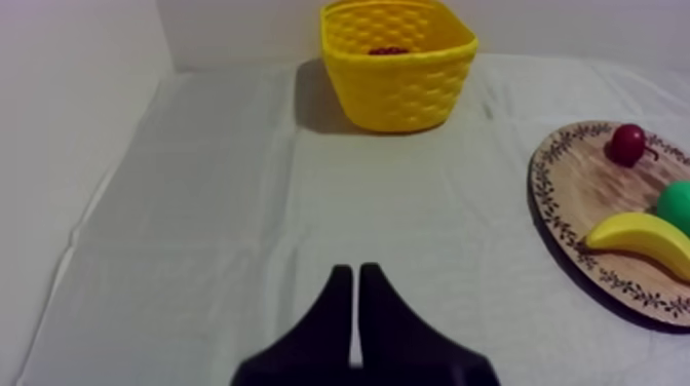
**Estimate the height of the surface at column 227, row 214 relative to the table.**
0.0 cm

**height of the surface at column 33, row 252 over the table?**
4.2 cm

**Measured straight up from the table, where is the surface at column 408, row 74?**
9.3 cm

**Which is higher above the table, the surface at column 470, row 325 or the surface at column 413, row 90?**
The surface at column 413, row 90

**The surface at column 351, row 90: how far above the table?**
6.7 cm

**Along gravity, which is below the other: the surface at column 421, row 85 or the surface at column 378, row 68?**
The surface at column 421, row 85

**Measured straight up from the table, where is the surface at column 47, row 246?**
2.7 cm

